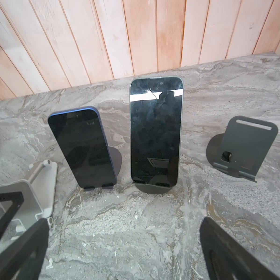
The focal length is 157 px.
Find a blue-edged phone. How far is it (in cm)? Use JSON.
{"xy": [82, 148], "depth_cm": 23.6}
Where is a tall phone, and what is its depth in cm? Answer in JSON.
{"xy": [155, 131], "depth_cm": 22.1}
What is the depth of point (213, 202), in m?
0.253
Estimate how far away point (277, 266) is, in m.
0.200
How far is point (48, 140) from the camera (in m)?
0.410
